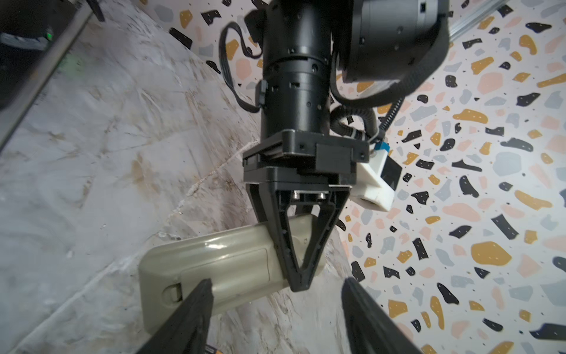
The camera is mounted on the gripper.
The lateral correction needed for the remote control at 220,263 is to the left.
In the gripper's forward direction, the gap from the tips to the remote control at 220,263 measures 30 millimeters.
